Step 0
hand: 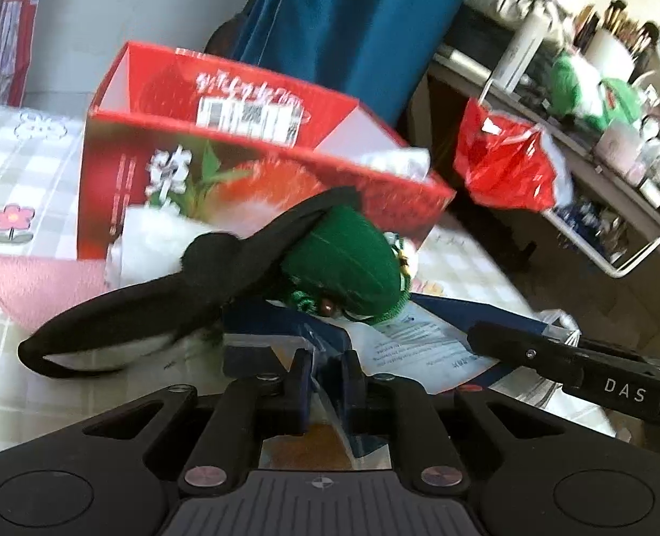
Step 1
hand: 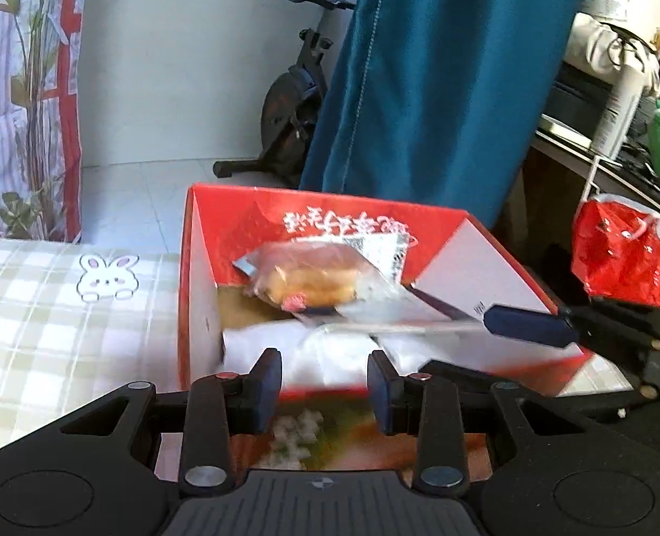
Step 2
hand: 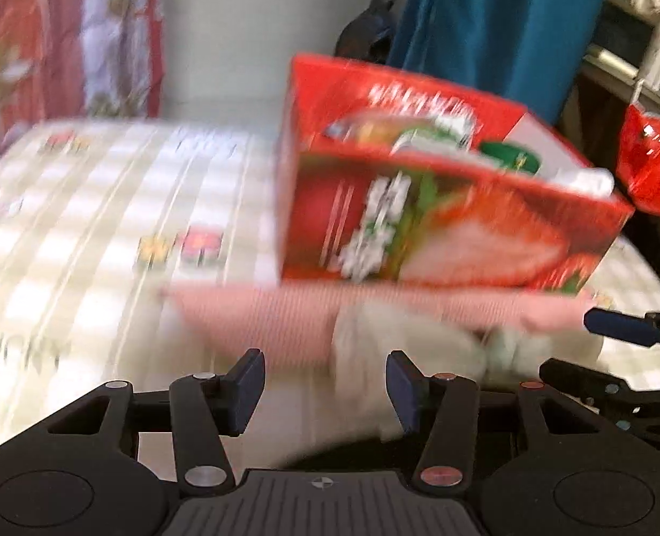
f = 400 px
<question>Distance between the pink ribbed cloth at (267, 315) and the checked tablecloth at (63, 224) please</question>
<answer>8.6 inches</answer>
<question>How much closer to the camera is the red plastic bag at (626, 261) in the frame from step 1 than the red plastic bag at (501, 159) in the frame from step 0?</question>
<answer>3.8 inches</answer>
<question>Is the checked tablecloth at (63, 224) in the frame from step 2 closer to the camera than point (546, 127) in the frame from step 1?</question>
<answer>yep</answer>
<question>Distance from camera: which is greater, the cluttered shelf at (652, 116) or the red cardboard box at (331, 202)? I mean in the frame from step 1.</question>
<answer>the cluttered shelf</answer>
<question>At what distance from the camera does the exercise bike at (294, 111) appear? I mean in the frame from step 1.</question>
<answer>60.3 inches</answer>
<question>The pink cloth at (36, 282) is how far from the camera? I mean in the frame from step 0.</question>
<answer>8.4 inches</answer>
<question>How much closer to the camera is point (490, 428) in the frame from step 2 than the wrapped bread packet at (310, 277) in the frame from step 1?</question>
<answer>9.1 inches</answer>
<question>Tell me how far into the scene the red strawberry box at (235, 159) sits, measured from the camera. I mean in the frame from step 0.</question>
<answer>9.9 inches</answer>
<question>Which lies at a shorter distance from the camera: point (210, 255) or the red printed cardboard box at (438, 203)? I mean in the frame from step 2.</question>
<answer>the red printed cardboard box at (438, 203)</answer>
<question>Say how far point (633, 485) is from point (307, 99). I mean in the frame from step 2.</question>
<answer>17.3 inches</answer>
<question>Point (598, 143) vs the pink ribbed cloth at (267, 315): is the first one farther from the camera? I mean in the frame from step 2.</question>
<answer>yep</answer>
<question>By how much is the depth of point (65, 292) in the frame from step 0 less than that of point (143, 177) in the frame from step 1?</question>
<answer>57.2 inches</answer>
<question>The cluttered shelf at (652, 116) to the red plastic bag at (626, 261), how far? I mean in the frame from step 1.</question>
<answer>12.1 inches</answer>
